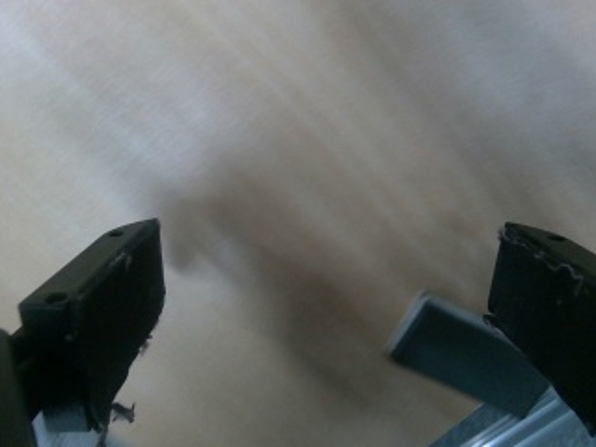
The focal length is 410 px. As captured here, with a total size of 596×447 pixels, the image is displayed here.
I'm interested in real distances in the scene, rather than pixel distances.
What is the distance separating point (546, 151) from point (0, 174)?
14.4 centimetres

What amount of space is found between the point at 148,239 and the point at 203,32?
52 millimetres

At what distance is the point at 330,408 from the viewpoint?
4.96 inches

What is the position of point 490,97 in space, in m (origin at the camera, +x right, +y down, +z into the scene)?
(0.048, -0.031, 0.101)

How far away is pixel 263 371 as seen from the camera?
0.122m

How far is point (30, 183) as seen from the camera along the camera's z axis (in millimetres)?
107

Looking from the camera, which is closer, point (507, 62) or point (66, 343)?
point (66, 343)

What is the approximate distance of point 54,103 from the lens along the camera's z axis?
0.101m

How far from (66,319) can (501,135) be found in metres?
0.104

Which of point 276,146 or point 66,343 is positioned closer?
point 66,343

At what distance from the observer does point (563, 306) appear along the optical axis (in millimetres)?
72

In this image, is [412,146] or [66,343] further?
[412,146]

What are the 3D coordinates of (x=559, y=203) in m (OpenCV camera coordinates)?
(0.069, -0.005, 0.109)

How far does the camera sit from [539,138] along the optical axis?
10.4 centimetres

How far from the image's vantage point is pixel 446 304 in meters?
0.116

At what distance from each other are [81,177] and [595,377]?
0.119 meters

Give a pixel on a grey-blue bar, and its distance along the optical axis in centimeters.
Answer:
(460, 351), 12.0 centimeters

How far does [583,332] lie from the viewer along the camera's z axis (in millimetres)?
68
